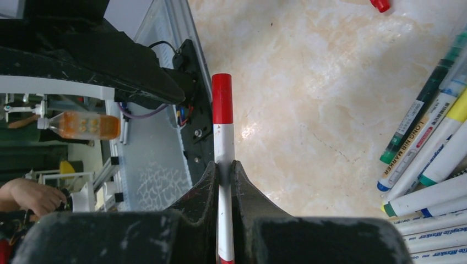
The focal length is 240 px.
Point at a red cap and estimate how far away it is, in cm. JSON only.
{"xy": [222, 105], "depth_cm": 14.2}
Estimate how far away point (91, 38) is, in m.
0.138
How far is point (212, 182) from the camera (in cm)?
10.5
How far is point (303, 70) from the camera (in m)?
0.281
